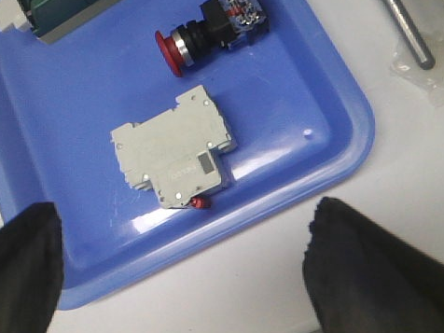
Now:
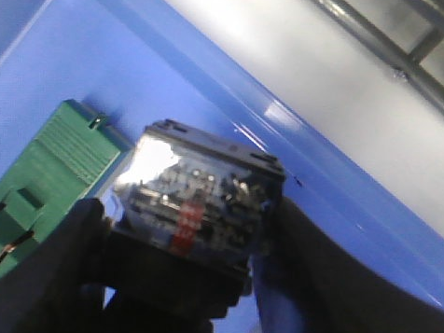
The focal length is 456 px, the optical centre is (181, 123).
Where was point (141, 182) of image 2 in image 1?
out of view
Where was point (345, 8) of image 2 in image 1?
out of view
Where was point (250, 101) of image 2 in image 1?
out of view
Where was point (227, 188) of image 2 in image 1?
moved
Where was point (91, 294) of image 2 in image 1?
on the gripper
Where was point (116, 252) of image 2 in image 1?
out of view
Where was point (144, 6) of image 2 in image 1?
out of view
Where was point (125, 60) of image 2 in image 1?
out of view
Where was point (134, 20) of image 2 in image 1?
out of view
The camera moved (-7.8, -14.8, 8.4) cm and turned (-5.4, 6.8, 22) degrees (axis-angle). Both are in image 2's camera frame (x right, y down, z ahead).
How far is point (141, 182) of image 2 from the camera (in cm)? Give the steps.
Match in image 1: out of view, so can't triangulate
Estimated depth ≈ 10.6 cm
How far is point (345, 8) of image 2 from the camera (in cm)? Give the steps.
Match in image 1: out of view, so can't triangulate
Estimated depth ≈ 22.3 cm
